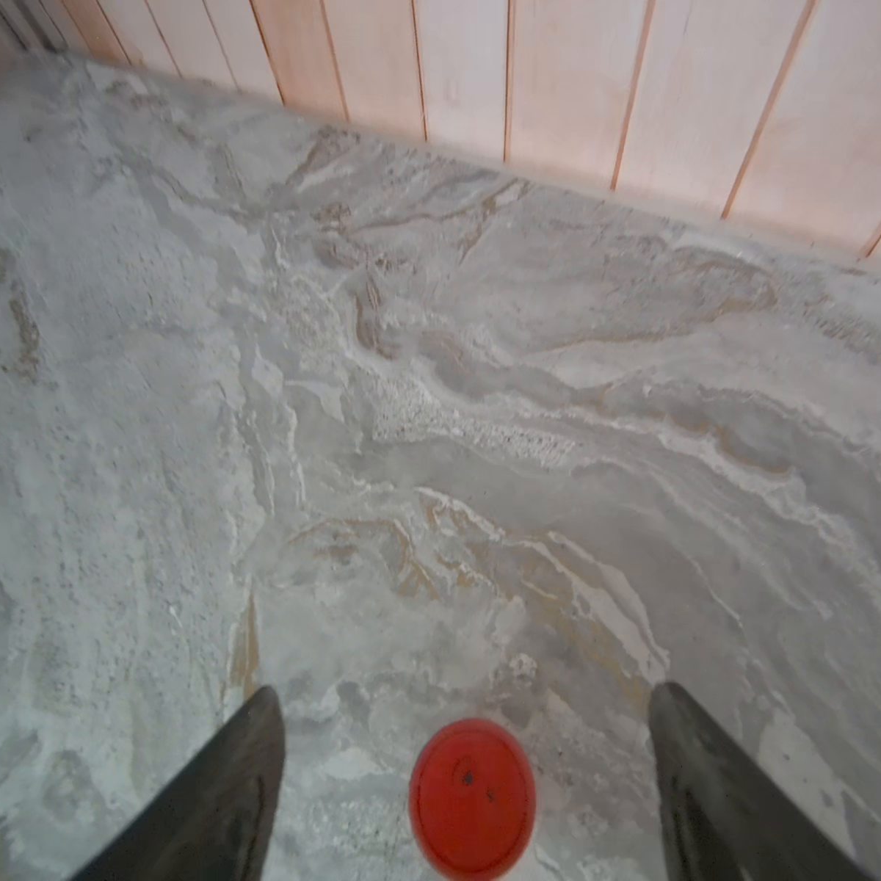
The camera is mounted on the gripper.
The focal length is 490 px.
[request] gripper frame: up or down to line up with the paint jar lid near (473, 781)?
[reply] down
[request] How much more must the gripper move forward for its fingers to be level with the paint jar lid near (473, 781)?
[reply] 15 mm
